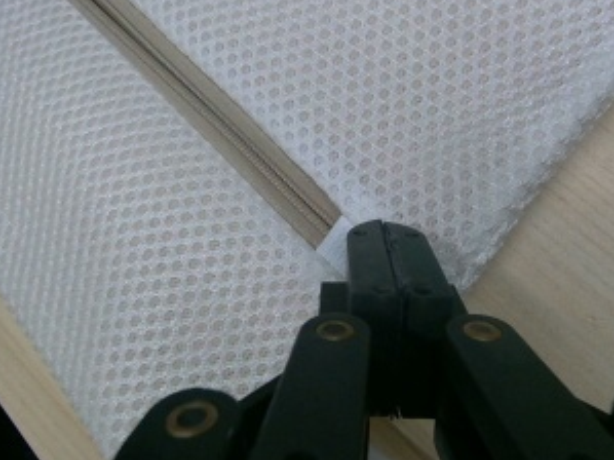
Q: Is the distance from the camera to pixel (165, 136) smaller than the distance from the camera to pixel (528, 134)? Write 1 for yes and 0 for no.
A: 0
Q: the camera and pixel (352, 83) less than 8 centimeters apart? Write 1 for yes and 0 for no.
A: 0
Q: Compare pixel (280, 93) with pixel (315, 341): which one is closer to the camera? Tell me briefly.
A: Looks like pixel (315, 341).
